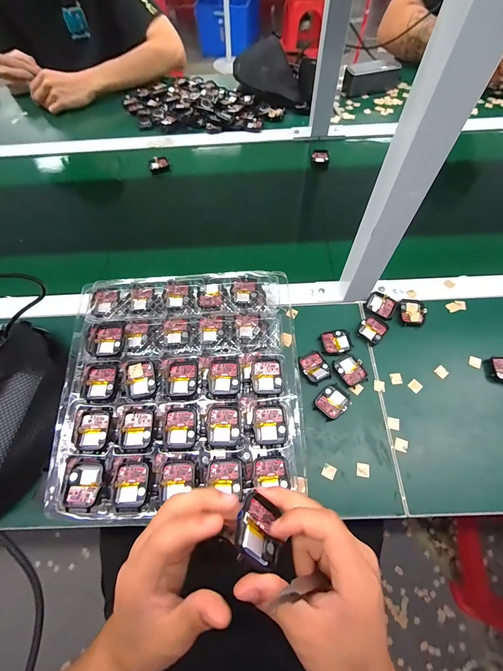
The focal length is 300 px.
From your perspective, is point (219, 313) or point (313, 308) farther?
point (313, 308)

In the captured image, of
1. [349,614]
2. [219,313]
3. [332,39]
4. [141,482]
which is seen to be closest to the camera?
[349,614]

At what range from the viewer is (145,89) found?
2.594 ft

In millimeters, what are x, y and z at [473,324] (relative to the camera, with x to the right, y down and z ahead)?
(343, -17, 460)

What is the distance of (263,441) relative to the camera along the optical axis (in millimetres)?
328

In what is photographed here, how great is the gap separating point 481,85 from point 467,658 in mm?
1321

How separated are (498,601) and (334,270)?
101.2cm

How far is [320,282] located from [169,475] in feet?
1.18

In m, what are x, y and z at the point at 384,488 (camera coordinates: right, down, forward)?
(0.165, 0.190, 0.369)

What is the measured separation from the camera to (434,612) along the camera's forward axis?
0.87 m

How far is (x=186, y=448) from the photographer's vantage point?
0.33 meters

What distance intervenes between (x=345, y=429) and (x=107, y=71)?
102.5 cm

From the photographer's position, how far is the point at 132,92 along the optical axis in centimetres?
78.7

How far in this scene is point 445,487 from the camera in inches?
14.93

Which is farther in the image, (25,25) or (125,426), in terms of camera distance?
(25,25)

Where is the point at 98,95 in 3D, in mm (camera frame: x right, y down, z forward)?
(-401, -629, 781)

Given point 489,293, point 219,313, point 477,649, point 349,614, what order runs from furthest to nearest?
1. point 477,649
2. point 489,293
3. point 219,313
4. point 349,614

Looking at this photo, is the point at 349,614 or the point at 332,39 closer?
the point at 349,614

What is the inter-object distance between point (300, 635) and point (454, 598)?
3.526ft

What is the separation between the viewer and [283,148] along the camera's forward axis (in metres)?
0.72

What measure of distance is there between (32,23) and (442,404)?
1442 millimetres

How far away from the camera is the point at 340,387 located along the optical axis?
0.42 metres

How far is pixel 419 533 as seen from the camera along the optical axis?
0.96m
